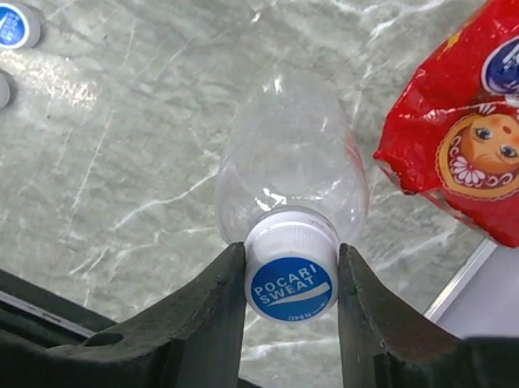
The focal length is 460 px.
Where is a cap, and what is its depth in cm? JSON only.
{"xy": [292, 243], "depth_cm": 13.7}
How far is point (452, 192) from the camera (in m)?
0.324
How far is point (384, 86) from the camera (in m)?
0.351
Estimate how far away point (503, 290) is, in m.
0.411
